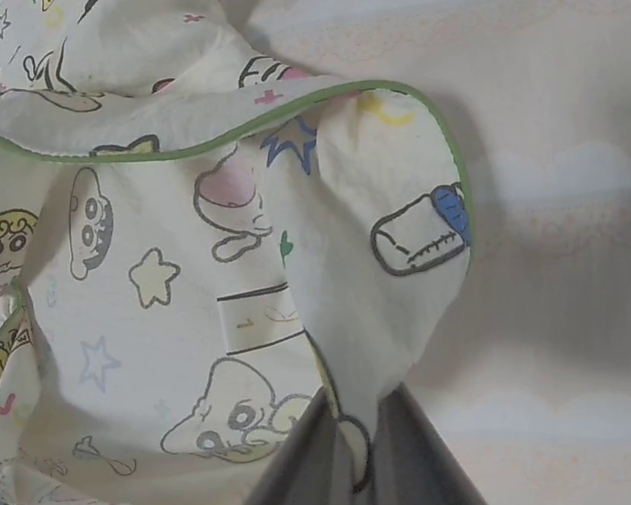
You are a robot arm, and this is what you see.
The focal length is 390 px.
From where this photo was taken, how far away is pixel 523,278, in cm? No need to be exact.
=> 11 centimetres
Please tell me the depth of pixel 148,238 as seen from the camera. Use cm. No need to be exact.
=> 15 centimetres
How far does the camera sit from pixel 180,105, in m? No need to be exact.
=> 0.13 metres
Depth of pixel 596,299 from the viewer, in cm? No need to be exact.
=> 10 centimetres
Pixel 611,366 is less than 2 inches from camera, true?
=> no
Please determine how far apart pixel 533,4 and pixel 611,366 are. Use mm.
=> 123 millimetres
